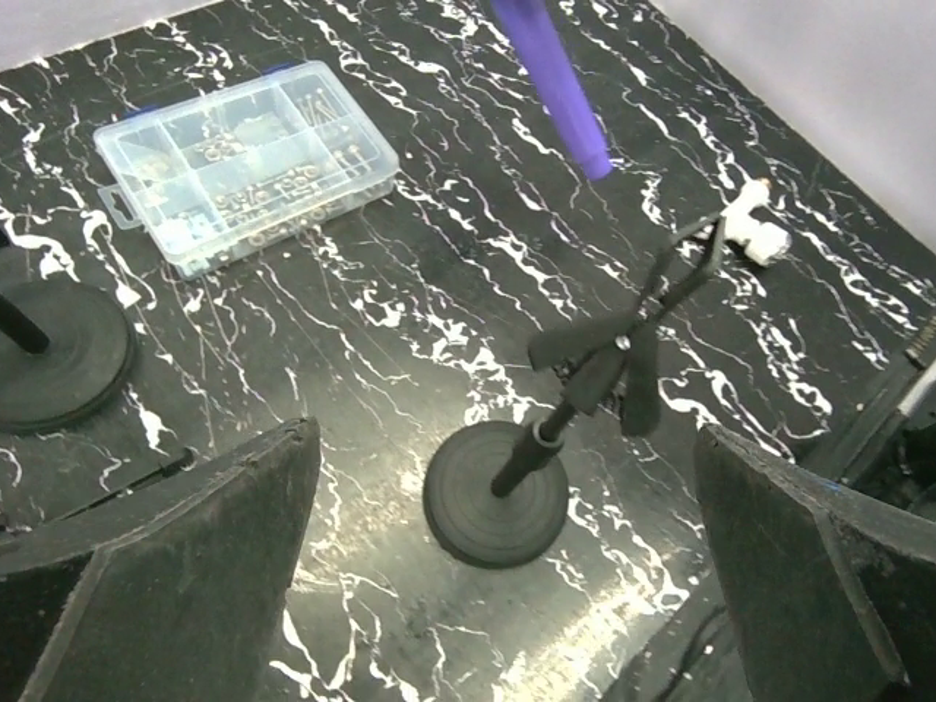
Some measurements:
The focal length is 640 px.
Query: How far from the camera would you say the black stand at column 40, row 351 is in millimeters? A rough figure will do.
Result: around 429mm
Query: The black stand at column 40, row 351, left or right of the fingertips, and how much in millimeters? A rough figure will do.
Result: left: 323mm
